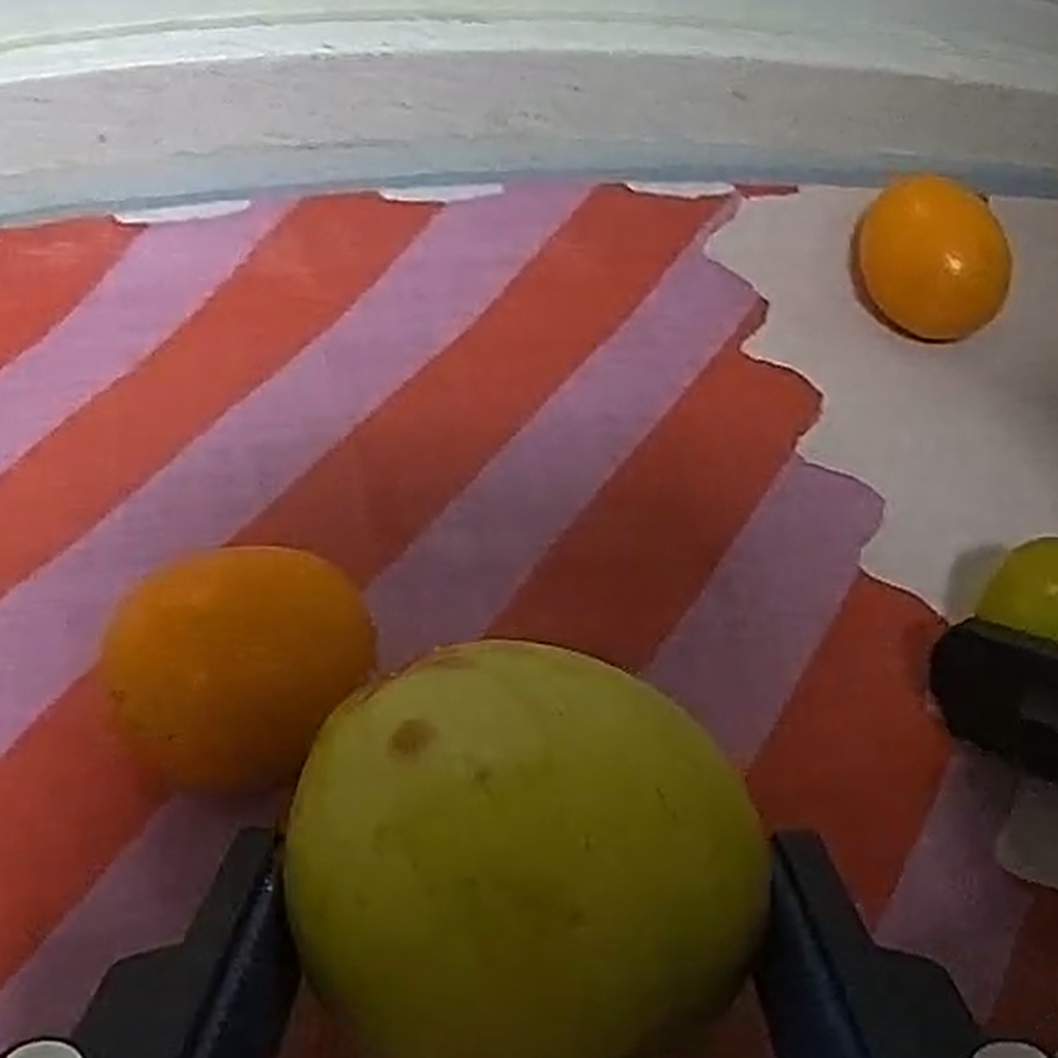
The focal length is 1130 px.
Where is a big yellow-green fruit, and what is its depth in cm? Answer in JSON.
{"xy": [521, 858], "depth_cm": 9.3}
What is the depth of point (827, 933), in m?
0.096
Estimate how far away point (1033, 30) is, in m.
0.234
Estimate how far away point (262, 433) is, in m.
0.189
